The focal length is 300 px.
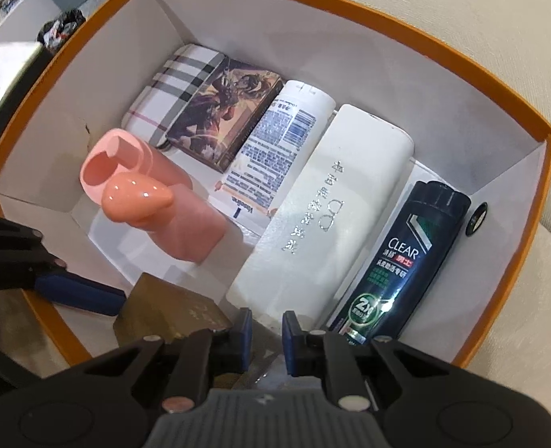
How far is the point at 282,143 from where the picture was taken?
201mm

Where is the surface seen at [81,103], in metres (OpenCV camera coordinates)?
(-0.157, -0.101, 0.193)

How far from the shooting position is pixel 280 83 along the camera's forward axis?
0.701 feet

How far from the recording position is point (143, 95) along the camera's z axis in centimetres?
23.2

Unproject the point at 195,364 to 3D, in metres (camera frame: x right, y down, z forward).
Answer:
(-0.021, 0.037, 0.071)

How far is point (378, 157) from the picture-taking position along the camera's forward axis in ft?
0.596

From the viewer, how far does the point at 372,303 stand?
6.49 inches

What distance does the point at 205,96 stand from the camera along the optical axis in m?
0.219

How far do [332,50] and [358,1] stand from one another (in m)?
0.121

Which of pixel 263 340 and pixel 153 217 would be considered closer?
pixel 153 217

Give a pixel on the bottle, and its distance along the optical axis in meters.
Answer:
(396, 265), 0.166 meters

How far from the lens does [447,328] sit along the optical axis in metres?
0.113

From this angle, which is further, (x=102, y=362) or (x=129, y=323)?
(x=129, y=323)

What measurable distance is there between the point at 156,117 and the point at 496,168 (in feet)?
0.815

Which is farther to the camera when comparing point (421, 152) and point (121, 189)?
point (421, 152)

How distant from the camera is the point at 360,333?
161 millimetres

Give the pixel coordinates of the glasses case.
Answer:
(324, 221)

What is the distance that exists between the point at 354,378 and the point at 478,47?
0.272 m

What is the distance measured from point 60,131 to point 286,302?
0.220 meters
